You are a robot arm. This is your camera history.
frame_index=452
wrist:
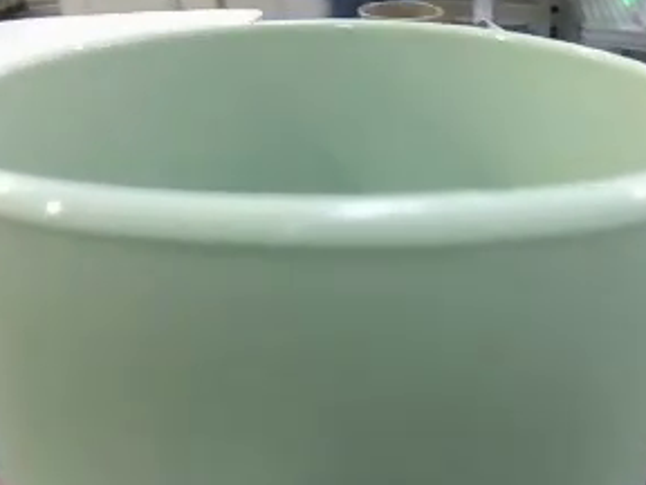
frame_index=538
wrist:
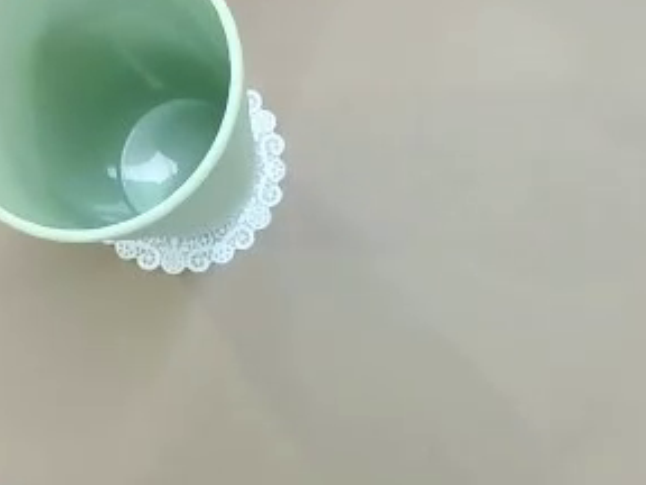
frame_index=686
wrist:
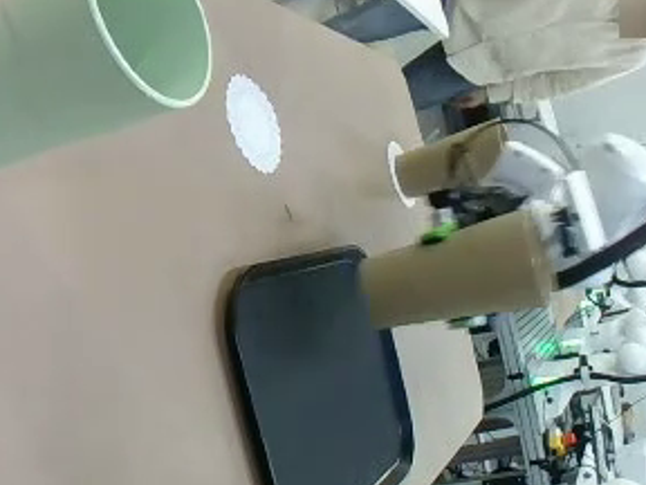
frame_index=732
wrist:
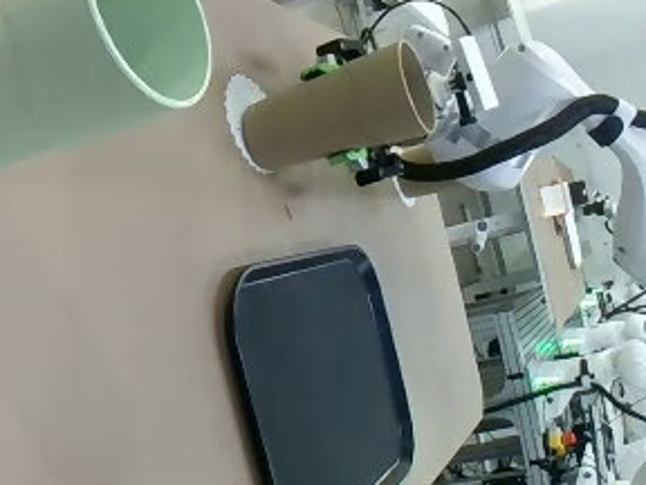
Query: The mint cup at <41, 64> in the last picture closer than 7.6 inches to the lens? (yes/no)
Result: no
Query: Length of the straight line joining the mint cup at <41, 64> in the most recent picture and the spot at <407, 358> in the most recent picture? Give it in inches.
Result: 29.6 inches
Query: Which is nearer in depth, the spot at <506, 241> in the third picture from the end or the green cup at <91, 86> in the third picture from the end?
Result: the green cup at <91, 86> in the third picture from the end
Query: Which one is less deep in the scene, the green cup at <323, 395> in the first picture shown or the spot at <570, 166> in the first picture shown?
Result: the green cup at <323, 395> in the first picture shown
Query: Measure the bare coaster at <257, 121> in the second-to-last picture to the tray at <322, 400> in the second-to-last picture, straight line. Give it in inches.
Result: 10.6 inches
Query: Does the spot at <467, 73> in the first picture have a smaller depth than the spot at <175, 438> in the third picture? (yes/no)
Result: yes
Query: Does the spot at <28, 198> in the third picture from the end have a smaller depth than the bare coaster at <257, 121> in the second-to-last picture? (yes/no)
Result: yes
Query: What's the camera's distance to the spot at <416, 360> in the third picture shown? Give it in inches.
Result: 40.5 inches
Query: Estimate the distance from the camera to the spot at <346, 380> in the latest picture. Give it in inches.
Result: 31.5 inches
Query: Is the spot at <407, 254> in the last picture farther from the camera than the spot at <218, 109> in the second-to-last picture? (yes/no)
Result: yes
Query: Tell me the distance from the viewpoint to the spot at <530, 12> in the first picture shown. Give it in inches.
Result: 156.3 inches
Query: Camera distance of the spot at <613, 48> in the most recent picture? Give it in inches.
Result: 194.9 inches
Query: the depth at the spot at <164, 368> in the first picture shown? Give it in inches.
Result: 2.0 inches
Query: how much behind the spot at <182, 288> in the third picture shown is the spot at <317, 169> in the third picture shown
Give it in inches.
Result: 11.3 inches
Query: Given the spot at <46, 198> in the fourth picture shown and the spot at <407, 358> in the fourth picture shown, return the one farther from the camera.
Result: the spot at <407, 358> in the fourth picture shown
